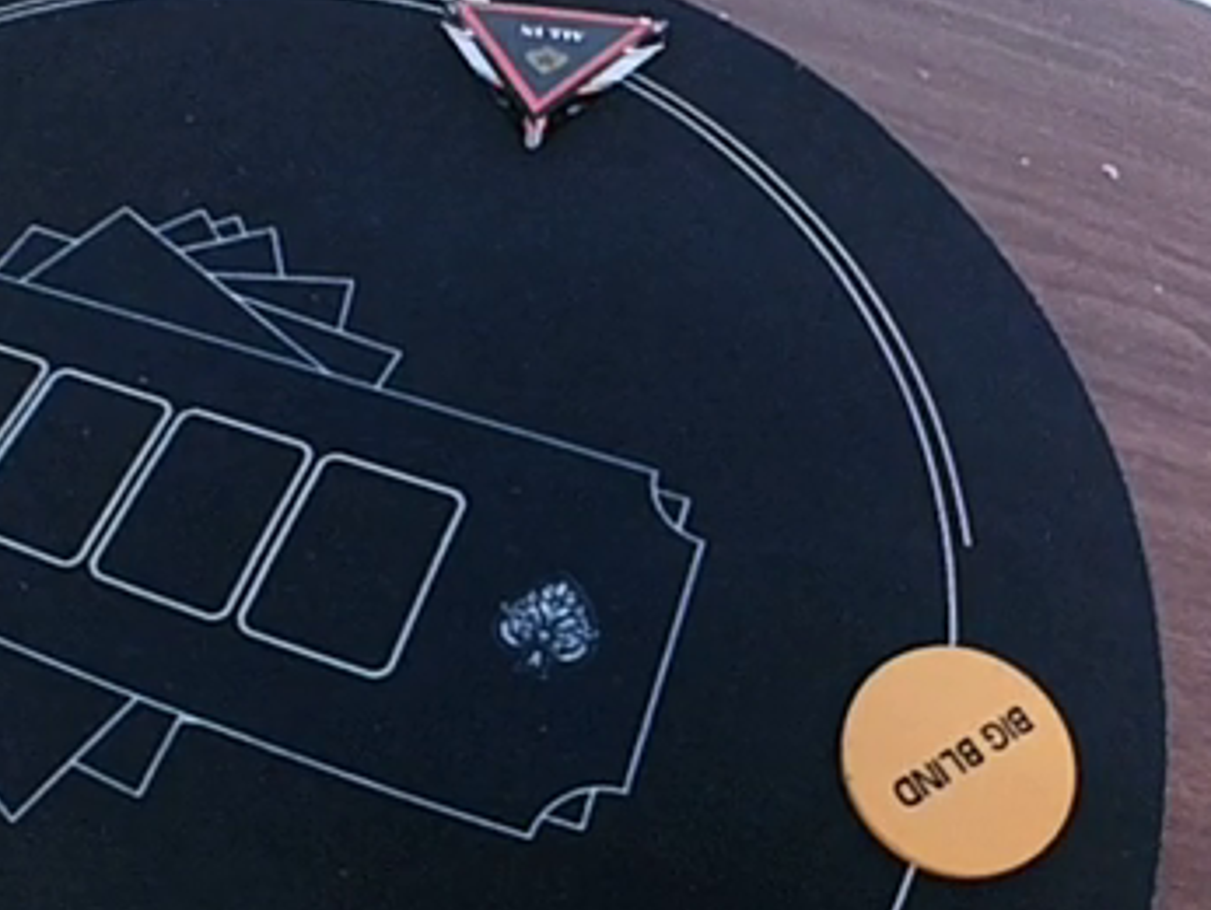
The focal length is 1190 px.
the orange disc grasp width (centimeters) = 5
